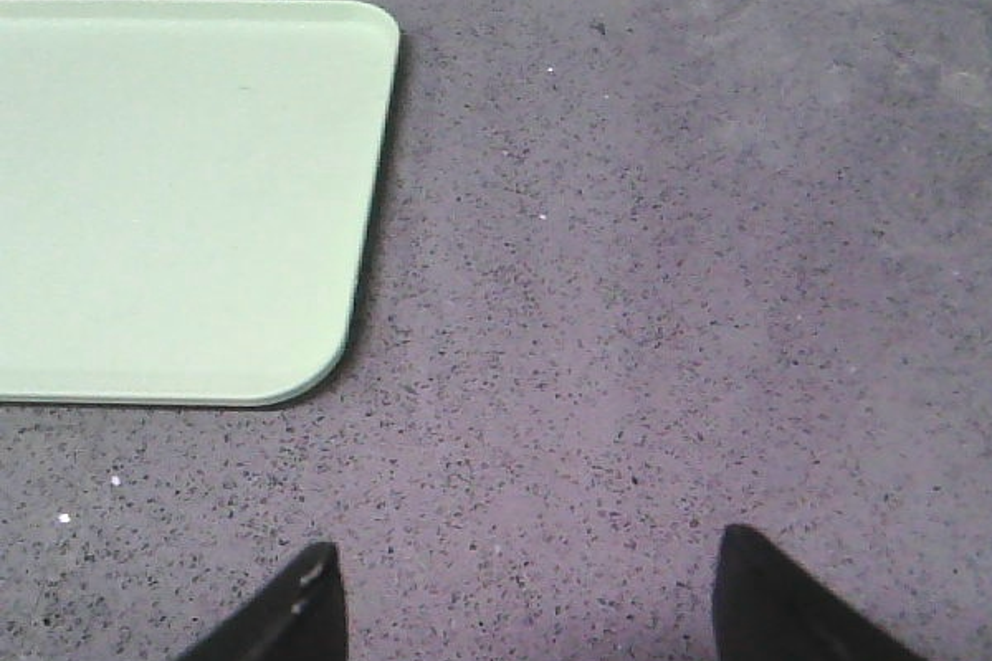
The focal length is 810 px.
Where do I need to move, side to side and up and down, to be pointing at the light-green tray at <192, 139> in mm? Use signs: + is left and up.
174, 35

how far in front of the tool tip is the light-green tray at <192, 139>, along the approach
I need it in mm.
334

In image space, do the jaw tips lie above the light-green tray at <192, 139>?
no

